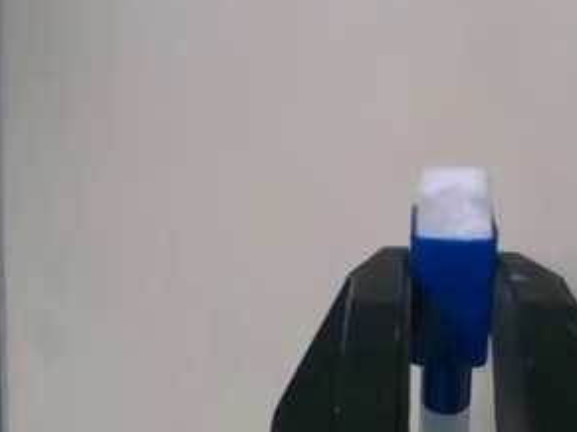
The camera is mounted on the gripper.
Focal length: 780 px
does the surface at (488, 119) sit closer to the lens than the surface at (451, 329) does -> no
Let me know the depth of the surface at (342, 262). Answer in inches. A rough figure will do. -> 8 in
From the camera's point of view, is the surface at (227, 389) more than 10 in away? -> no
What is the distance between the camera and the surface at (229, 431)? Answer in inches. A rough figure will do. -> 8 in
